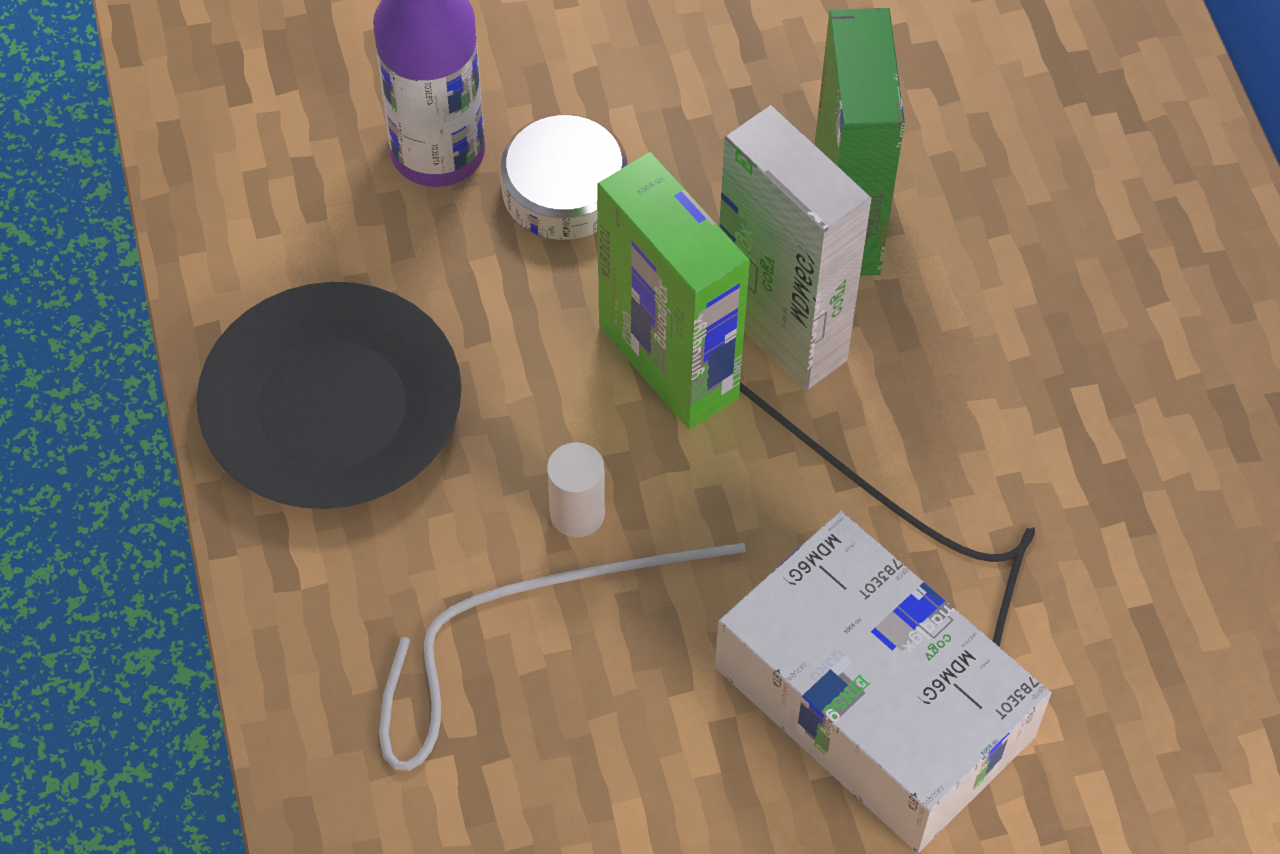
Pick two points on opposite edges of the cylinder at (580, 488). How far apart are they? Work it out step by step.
Actual size ≈ 3.4 cm
Endpoints: (549, 490), (604, 488)
Size in pixels = √((604 − 549)² + (490 − 488)²) = 55 px
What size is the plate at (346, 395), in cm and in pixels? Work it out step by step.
Actual size ≈ 16.8 cm
Endpoints: (197, 395), (460, 395)
Size in pixels = 460 − 197 = 263 px
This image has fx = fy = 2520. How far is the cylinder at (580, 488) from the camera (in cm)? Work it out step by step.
Depth = focal length × actual size / size in pixels = 2520 × 3.4 / 55 = 155.8 cm
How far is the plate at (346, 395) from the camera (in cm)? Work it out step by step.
Depth = focal length × actual size / size in pixels = 2520 × 16.8 / 263 = 161.0 cm
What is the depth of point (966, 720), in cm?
144.5
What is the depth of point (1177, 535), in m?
1.58
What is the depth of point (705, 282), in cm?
148.0
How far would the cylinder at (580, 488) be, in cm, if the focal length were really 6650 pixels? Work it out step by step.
Depth = focal length × actual size / size in pixels = 6650 × 3.4 / 55 = 411.1 cm
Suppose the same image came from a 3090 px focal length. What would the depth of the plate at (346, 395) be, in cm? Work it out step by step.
Depth = focal length × actual size / size in pixels = 3090 × 16.8 / 263 = 197.4 cm
